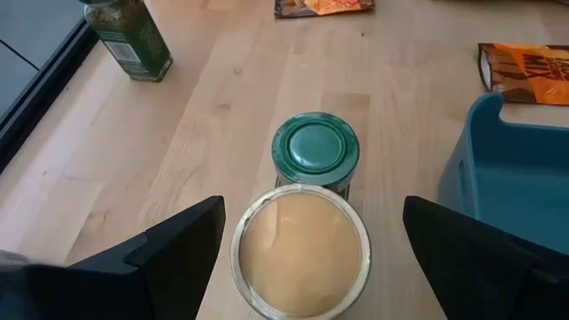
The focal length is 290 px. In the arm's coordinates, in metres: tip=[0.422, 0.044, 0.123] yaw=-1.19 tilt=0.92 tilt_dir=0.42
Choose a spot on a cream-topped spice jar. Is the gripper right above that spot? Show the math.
Cream-topped spice jar: pixel (300, 253)
Going straight down, the gripper lands at: (312, 227)
Offset right in the image ≈ -0.005 m
Offset up in the image ≈ -0.011 m
Image right, in the arm's axes = (cos(yaw), sin(yaw)) = (cos(-1.19), sin(-1.19)) = (0.372, -0.928)
Image up, in the arm's axes = (-sin(yaw), cos(yaw)) = (0.928, 0.372)
Move = offset right × image right + offset up × image up = -0.005 × (0.372, -0.928) + (-0.011) × (0.928, 0.372) = (-0.012, 0.001) m
Goal = tip + move = (0.422, 0.044) + (-0.012, 0.001) = (0.410, 0.045) m
Length of the move = √((-0.012)² + 0.001²) = 0.012 m
Lined up (within 0.02 m)? 0.012 < 0.02, so yes
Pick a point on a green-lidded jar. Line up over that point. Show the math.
Green-lidded jar: pixel (315, 148)
Going straight down, the gripper lands at: (312, 227)
Offset right in the image ≈ 0.003 m
Offset up in the image ≈ 0.041 m
Image right, in the arm's axes = (cos(yaw), sin(yaw)) = (cos(-1.19), sin(-1.19)) = (0.372, -0.928)
Image up, in the arm's axes = (-sin(yaw), cos(yaw)) = (0.928, 0.372)
Move = offset right × image right + offset up × image up = 0.003 × (0.372, -0.928) + 0.041 × (0.928, 0.372) = (0.039, 0.012) m
Goal = tip + move = (0.422, 0.044) + (0.039, 0.012) = (0.461, 0.056) m
Length of the move = √(0.039² + 0.012²) = 0.041 m
Lined up already (within 0.02 m)? 0.041 ≥ 0.02, so no
